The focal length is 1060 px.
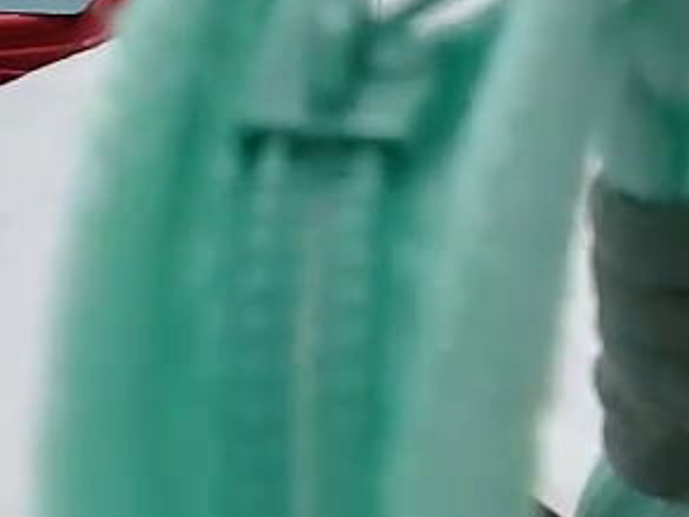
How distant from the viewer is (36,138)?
43.7 centimetres

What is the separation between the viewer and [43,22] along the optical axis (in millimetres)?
1135

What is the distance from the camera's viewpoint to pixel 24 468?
0.988 ft

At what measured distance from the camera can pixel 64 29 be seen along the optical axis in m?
1.146

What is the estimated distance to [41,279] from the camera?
1.204ft

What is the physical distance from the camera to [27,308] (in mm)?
357
